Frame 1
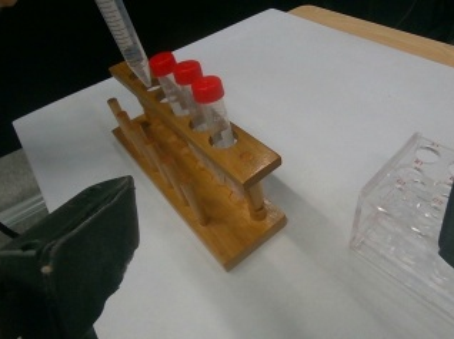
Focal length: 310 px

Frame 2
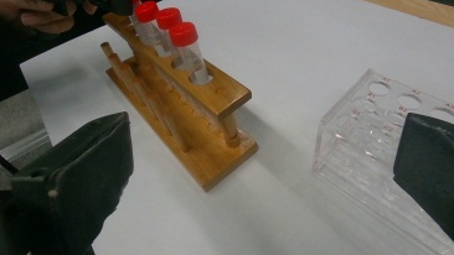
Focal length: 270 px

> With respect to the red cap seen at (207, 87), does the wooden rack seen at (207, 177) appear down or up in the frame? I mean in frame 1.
down
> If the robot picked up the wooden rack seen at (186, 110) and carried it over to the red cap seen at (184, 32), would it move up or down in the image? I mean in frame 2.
up
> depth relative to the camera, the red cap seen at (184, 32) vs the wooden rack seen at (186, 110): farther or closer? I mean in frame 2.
closer
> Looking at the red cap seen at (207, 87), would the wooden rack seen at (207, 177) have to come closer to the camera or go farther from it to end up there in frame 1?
closer
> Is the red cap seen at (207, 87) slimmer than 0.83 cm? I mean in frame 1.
No
